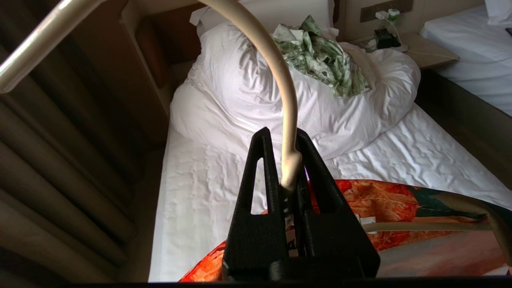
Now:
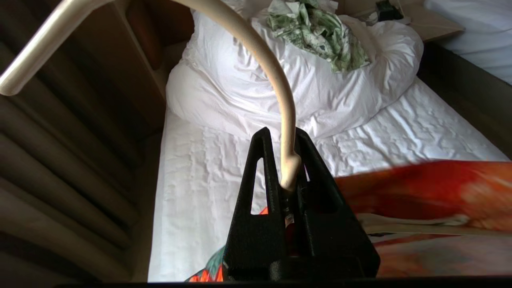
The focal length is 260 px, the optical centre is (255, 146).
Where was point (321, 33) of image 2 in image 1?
[324, 60]
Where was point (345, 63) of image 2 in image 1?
[346, 89]
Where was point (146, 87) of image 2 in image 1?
[149, 104]
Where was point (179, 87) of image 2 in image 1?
[183, 106]
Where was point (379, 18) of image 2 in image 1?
[378, 45]
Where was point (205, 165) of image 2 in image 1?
[207, 183]
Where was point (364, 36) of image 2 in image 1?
[364, 63]
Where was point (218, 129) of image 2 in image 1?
[221, 148]
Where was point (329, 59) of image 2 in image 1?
[330, 85]
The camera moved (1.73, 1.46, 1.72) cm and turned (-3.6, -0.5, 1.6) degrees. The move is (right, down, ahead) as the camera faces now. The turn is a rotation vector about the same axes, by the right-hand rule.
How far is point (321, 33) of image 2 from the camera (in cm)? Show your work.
In image 1: (324, 60)
Lens distortion: small
Corrected for the turn = (324, 60) rotated by (3.6, 0.5, -1.6) degrees = (325, 39)
Shift in y = 39 - 33 = 6 px, too small to triangulate
Estimated depth ≈ 87.8 cm
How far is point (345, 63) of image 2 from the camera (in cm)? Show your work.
In image 1: (346, 89)
Lens distortion: small
Corrected for the turn = (346, 89) rotated by (3.6, 0.5, -1.6) degrees = (348, 69)
Shift in y = 69 - 63 = 6 px, too small to triangulate
Estimated depth ≈ 88.5 cm
